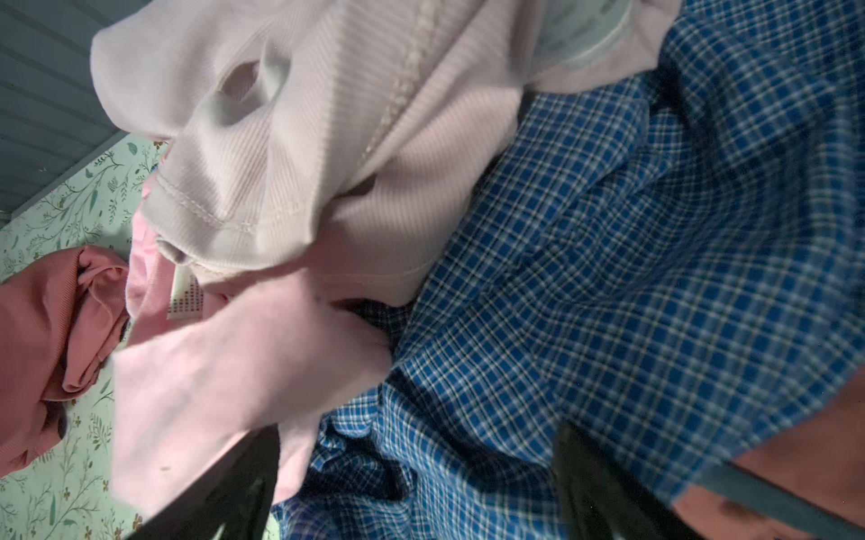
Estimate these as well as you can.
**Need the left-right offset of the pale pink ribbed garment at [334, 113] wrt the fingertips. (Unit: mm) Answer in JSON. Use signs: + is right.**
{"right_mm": -16}

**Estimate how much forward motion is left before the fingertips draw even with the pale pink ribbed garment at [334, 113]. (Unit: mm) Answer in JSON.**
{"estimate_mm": 6}

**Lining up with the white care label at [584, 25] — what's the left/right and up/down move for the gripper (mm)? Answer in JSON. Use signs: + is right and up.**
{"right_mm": 51, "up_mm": 106}

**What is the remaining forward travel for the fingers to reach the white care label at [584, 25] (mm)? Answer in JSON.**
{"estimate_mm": 49}

